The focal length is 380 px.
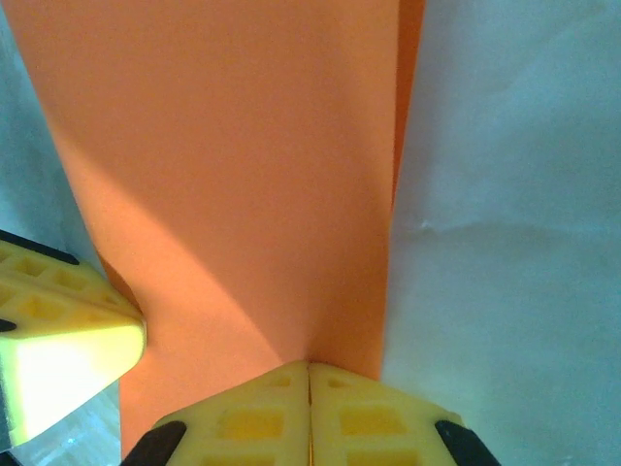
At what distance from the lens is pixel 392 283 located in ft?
0.241

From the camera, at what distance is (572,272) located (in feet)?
0.185

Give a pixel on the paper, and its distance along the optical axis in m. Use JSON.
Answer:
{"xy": [234, 165], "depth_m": 0.084}

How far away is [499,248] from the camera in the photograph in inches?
2.40

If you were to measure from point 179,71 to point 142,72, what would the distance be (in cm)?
1.3

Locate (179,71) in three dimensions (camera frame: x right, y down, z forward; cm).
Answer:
(-2.9, -3.7, 8.4)

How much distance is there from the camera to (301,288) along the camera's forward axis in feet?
0.277

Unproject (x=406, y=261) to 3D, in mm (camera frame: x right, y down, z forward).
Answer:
(18, 5, 70)

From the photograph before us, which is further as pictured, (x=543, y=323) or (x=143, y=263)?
(x=143, y=263)

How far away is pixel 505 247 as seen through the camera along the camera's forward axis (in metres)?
0.061

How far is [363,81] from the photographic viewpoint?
63 millimetres

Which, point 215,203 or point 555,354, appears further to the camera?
point 215,203

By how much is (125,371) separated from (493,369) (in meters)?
0.110

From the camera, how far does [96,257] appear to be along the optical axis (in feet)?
0.434

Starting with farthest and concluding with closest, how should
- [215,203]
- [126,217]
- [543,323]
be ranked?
1. [126,217]
2. [215,203]
3. [543,323]

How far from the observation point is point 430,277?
69 mm
